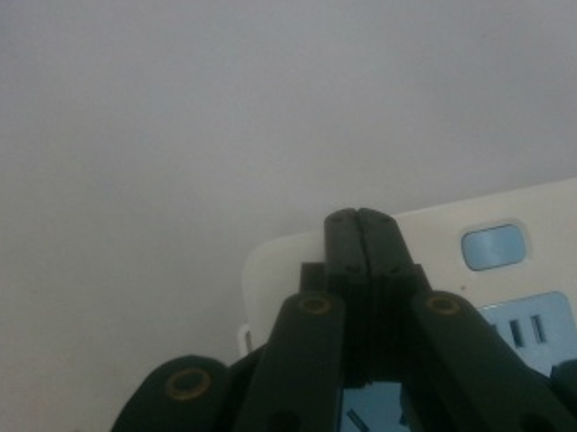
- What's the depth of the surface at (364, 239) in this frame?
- about 8.9 cm
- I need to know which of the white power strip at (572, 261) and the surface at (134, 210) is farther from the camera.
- the surface at (134, 210)
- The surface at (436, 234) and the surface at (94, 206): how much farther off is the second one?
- about 3.9 cm
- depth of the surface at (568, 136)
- about 14.2 cm
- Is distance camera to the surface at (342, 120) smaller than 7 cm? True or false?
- false
